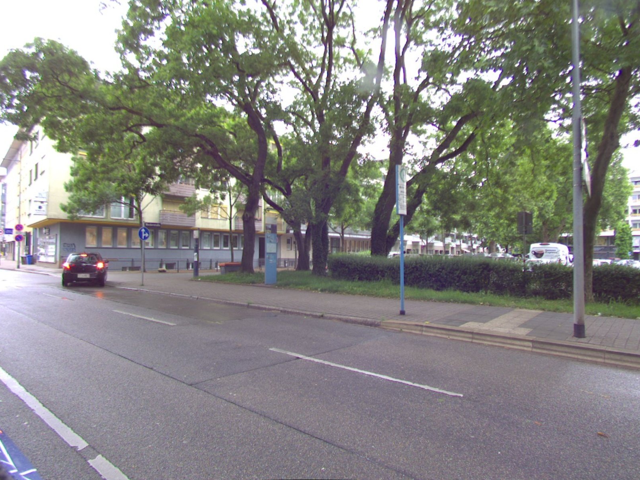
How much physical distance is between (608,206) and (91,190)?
55874 mm

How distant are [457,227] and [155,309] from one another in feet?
52.3

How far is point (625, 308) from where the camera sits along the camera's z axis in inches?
370

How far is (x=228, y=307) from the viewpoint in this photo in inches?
472

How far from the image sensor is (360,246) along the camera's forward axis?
6650 centimetres

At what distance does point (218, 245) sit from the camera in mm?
48833

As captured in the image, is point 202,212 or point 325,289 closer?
point 325,289

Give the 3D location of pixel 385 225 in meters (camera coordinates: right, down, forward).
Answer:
(3.51, -0.78, 21.42)

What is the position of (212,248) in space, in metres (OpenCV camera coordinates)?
(-11.73, 0.90, 43.16)

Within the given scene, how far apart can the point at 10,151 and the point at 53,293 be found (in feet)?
177

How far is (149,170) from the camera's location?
24.8 metres

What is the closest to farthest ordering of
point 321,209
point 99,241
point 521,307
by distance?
1. point 521,307
2. point 321,209
3. point 99,241

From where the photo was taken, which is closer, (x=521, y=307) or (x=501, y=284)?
(x=521, y=307)

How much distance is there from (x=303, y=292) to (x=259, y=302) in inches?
102

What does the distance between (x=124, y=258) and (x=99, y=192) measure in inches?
520

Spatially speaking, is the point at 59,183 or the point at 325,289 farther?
the point at 59,183

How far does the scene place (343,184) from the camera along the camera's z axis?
1814 cm

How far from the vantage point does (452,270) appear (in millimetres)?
14092

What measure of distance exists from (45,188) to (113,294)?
2183 centimetres

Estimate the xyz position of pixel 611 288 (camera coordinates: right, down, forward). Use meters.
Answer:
(8.17, 1.32, 11.36)

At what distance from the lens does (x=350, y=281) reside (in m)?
17.0

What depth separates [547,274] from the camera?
40.7ft

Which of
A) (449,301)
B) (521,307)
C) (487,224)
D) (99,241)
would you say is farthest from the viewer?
(487,224)
